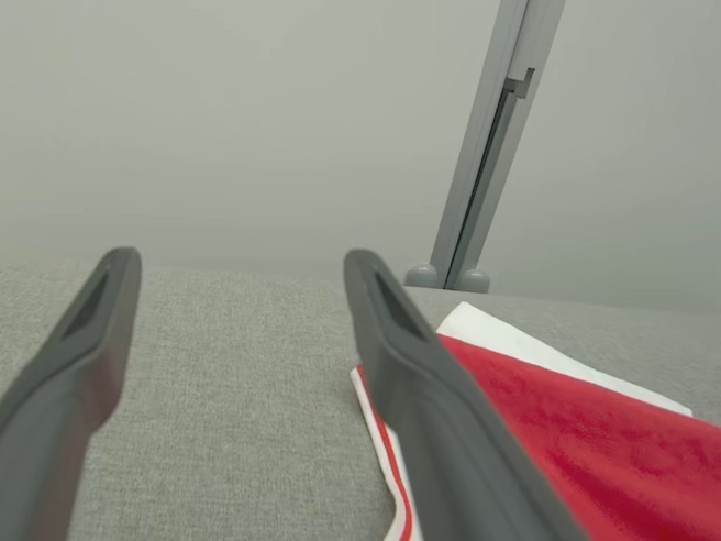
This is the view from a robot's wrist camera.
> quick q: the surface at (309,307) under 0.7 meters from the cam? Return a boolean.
true
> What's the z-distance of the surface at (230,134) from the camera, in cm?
61.6 centimeters
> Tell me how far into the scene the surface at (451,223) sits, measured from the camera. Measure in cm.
72.4 centimeters
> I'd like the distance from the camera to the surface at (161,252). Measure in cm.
67.6 centimeters
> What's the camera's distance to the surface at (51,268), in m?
0.375 meters
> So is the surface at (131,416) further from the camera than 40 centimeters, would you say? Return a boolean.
false
